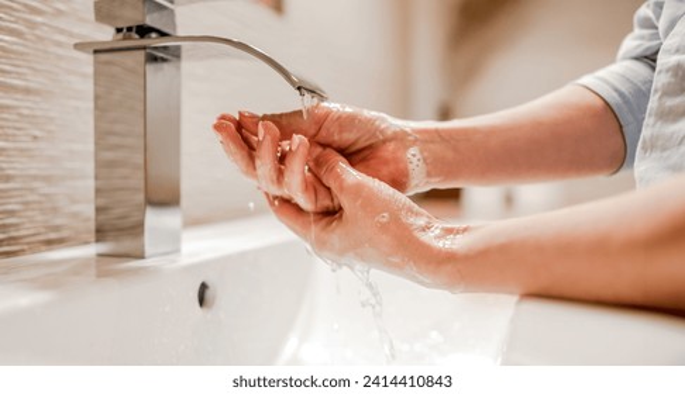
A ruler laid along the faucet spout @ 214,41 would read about 19 cm.
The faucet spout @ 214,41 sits 66 cm from the camera.
